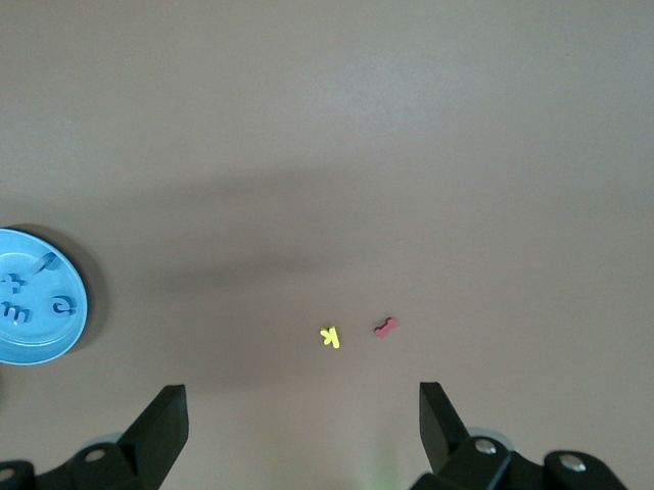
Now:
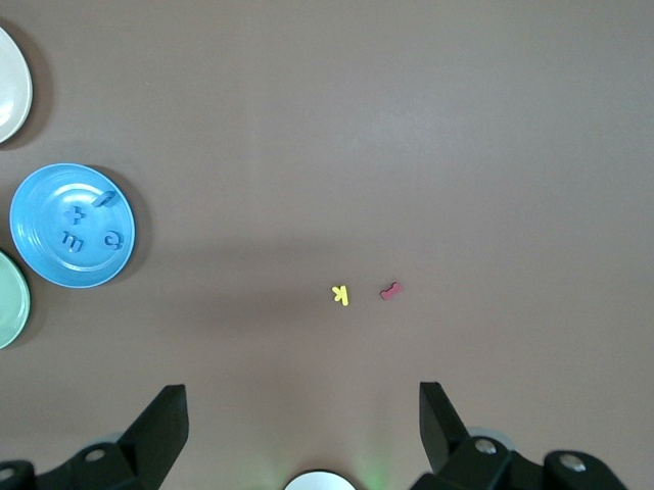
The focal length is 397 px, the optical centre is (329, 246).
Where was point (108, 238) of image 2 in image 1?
[57, 305]
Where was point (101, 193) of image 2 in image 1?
[39, 257]
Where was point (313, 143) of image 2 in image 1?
[280, 174]
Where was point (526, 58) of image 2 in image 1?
[525, 49]
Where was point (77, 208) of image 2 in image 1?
[13, 276]
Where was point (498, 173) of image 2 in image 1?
[497, 187]
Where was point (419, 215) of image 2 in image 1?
[411, 244]
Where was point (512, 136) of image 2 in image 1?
[512, 143]
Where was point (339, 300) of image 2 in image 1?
[330, 343]
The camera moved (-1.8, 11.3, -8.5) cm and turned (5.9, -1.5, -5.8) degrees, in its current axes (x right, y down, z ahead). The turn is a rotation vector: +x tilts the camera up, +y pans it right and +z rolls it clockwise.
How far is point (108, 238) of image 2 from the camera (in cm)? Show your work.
In image 1: (57, 305)
Lens distortion: small
Corrected for the turn = (57, 305) rotated by (-5.9, 1.5, 5.8) degrees = (61, 319)
Disparity in y = 319 - 238 = 81 px
Pixels from centre = 319 - 246 = 73 px
Depth = (focal length * move down - pixels from centre * move ahead) / disparity = (397 * 11.3 - 73 * (-8.5)) / 81 = (4486.1 - (-620.5)) / 81 = 5106.6 / 81 = 63.0 cm
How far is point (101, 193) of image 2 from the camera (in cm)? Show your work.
In image 1: (39, 257)
Lens distortion: small
Corrected for the turn = (39, 257) rotated by (-5.9, 1.5, 5.8) degrees = (52, 269)
Disparity in y = 269 - 193 = 76 px
Pixels from centre = 269 - 246 = 23 px
Depth = (focal length * move down - pixels from centre * move ahead) / disparity = (397 * 11.3 - 23 * (-8.5)) / 76 = (4486.1 - (-195.5)) / 76 = 4681.6 / 76 = 61.6 cm
